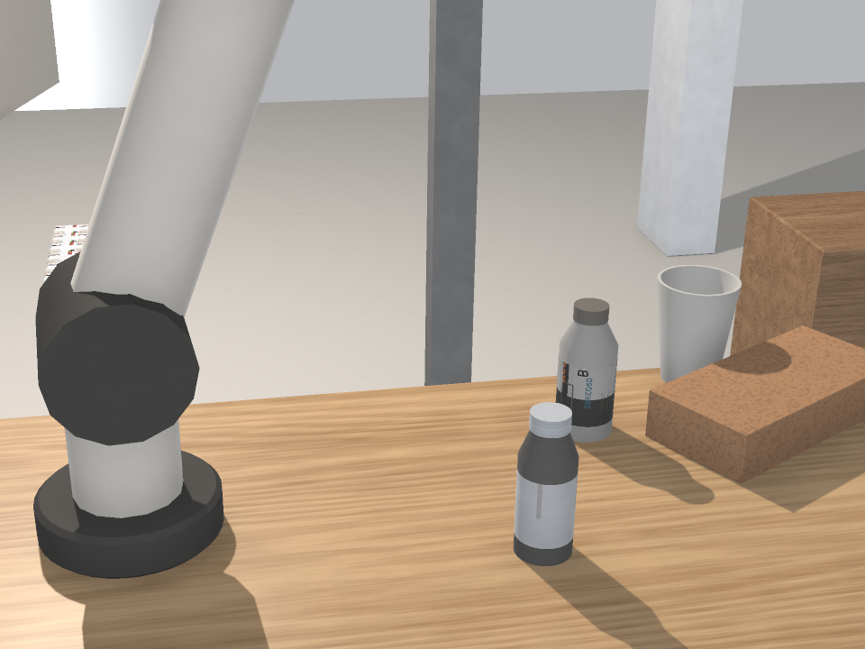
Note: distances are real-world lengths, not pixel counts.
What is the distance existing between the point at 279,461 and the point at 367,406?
0.123m

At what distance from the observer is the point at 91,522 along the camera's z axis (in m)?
0.900

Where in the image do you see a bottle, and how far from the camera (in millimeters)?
(546,488), 891 millimeters

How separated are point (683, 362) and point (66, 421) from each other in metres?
0.582

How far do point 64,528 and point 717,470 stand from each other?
0.522 m

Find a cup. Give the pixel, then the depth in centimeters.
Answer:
(694, 316), 114.3 centimeters

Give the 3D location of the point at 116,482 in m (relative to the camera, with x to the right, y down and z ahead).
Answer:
(-0.225, 0.113, 0.893)

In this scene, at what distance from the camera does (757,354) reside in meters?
1.148

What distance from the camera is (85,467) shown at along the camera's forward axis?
35.24 inches

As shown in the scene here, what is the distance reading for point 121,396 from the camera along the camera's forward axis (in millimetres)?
849

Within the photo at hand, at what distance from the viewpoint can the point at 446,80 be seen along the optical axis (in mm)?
2208

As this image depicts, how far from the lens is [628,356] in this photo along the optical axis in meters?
3.067

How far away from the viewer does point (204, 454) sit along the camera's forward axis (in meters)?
1.059

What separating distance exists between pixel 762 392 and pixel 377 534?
1.192ft

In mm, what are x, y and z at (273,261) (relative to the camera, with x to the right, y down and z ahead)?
(-458, -180, 3613)

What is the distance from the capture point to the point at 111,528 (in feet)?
2.928

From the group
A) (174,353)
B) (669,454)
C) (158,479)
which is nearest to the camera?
(174,353)

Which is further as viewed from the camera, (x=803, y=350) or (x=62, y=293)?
(x=803, y=350)
